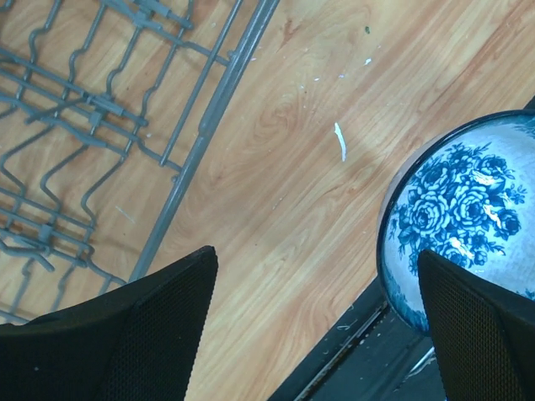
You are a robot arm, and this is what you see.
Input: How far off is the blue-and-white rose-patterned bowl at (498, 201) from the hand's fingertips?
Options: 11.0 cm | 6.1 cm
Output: 11.0 cm
